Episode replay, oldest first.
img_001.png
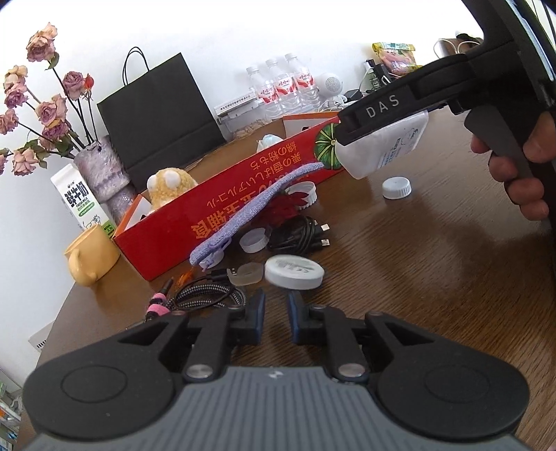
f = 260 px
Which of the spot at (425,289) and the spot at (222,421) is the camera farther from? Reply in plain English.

The spot at (425,289) is farther.

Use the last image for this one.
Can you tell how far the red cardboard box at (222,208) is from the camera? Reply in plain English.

Somewhere near 0.290 m.

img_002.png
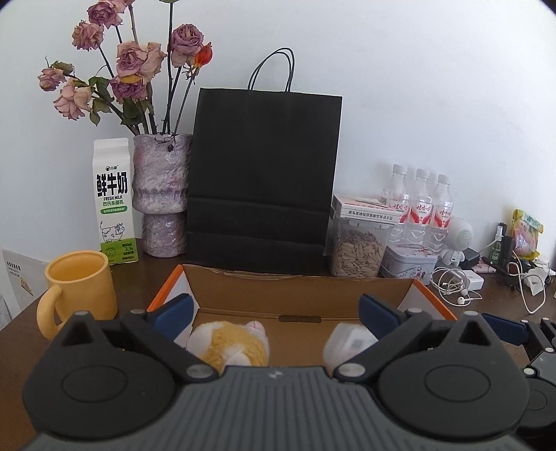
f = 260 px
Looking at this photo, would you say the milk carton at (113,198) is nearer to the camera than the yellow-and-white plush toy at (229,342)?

No

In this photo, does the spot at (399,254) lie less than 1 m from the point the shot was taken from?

Yes

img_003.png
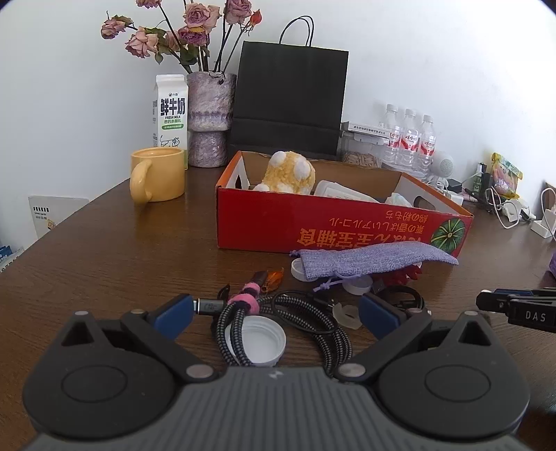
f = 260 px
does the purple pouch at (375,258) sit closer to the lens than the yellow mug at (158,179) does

Yes

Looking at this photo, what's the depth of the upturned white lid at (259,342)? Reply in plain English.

Looks like 0.159 m.

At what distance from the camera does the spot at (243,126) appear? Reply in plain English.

About 0.578 m.

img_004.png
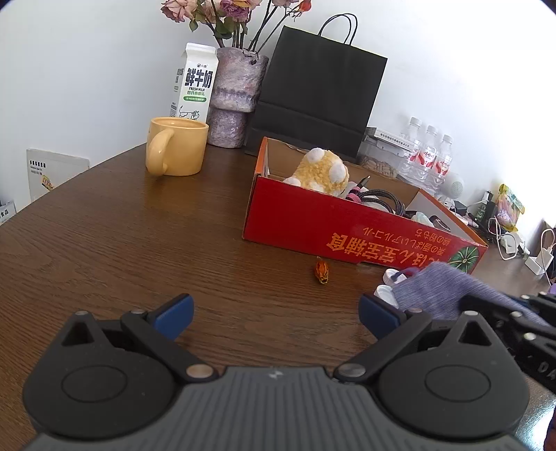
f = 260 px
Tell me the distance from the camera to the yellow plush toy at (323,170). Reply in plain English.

It's about 0.278 m away.

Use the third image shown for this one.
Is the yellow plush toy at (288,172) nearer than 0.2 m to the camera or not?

No

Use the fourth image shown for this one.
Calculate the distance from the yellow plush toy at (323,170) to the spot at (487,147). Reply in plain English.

Around 0.790 m, point to point.

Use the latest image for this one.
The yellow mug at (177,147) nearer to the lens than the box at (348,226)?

No

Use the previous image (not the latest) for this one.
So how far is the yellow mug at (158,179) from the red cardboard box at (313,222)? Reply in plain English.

Estimated: 0.260 m.

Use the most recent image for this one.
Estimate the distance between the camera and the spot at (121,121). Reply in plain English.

I'd estimate 0.655 m.

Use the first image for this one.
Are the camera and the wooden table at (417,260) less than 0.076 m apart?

No

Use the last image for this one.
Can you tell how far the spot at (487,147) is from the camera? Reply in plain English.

0.632 m or so.

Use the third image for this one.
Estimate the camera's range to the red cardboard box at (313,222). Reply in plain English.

0.270 m or so.

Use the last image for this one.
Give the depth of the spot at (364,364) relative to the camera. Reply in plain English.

That's 0.061 m.

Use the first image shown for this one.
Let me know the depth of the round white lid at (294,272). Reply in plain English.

Somewhere near 0.160 m.

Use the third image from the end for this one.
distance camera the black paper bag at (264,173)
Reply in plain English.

Roughly 0.437 m from the viewpoint.

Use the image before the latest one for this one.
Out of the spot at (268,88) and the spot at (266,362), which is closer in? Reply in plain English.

The spot at (266,362) is the nearer one.

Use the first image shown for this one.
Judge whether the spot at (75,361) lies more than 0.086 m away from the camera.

No

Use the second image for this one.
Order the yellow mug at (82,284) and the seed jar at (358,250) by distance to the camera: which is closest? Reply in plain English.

The yellow mug sits closer.

